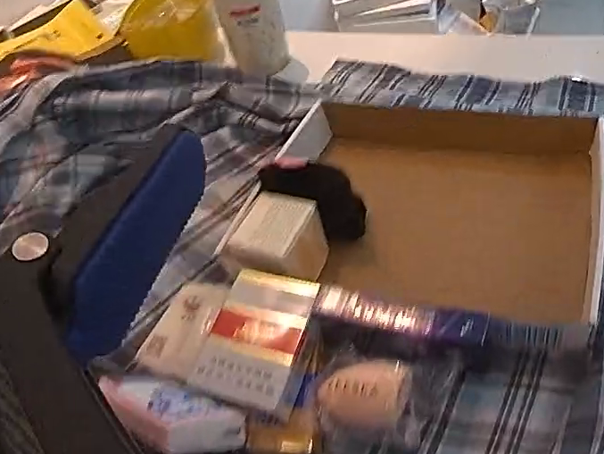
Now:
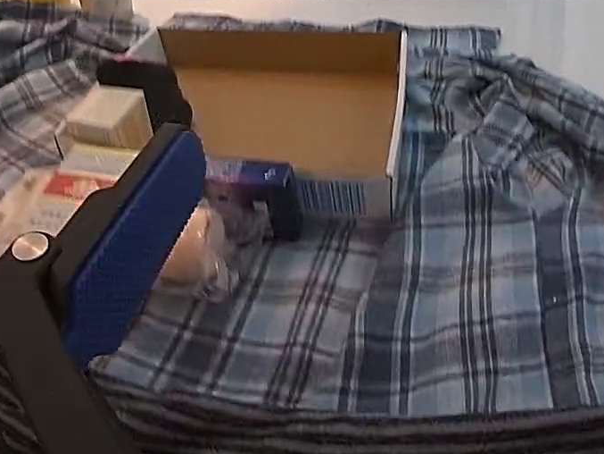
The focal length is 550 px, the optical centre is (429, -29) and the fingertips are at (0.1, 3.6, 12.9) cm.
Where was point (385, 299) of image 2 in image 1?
[577, 453]
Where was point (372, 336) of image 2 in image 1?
out of view
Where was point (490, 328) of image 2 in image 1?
out of view
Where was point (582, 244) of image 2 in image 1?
out of view
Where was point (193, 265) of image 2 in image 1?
[380, 416]
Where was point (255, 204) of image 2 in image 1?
[447, 351]
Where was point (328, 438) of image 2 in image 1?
out of view
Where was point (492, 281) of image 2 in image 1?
out of view
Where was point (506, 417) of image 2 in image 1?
out of view
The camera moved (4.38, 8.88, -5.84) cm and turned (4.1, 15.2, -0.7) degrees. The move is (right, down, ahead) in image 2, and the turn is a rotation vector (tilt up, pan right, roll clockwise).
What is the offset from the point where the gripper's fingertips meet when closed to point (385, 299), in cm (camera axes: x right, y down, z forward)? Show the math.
In image 1: (577, 453)
Lens distortion: too large to triangulate
Depth ≈ 24.1 cm
Right of the camera ≈ -2.2 cm
Down from the camera ≈ 16.6 cm
Offset = (right, down, depth) - fingertips = (-2.2, 16.6, 24.1) - (0.1, 3.6, 12.9) = (-2.3, 13.0, 11.2) cm
Between the fingers? no
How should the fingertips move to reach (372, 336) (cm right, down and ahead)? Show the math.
In image 1: out of view, so can't triangulate
Depth ≈ 22.2 cm
Right of the camera ≈ -2.8 cm
Down from the camera ≈ 17.6 cm
Offset = (right, down, depth) - fingertips = (-2.8, 17.6, 22.2) - (0.1, 3.6, 12.9) = (-2.9, 14.0, 9.3) cm
Between the fingers? no
